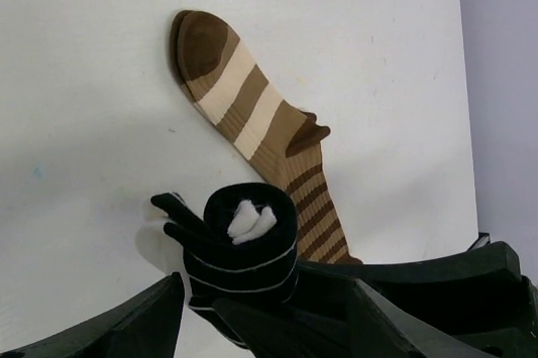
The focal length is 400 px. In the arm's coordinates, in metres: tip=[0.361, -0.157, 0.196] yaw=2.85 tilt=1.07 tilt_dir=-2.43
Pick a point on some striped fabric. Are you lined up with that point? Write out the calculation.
Striped fabric: pixel (216, 72)
Spot straight below the gripper: (255, 283)
Error right in the image ≈ 0.096 m, ignoring height (the point only appears left of the landing spot because of the viewpoint)
Error up in the image ≈ 0.148 m
Image right, in the arm's axes = (cos(yaw), sin(yaw)) = (cos(2.85), sin(2.85)) = (-0.958, 0.287)
Image up, in the arm's axes = (-sin(yaw), cos(yaw)) = (-0.287, -0.958)
Move = error right × image right + error up × image up = 0.096 × (-0.958, 0.287) + 0.148 × (-0.287, -0.958) = (-0.134, -0.114) m
Target = tip + move = (0.361, -0.157) + (-0.134, -0.114) = (0.227, -0.271) m
Distance to move = √((-0.134)² + (-0.114)²) = 0.176 m
Lined up (within 0.02 m)? 0.176 ≥ 0.02, so no
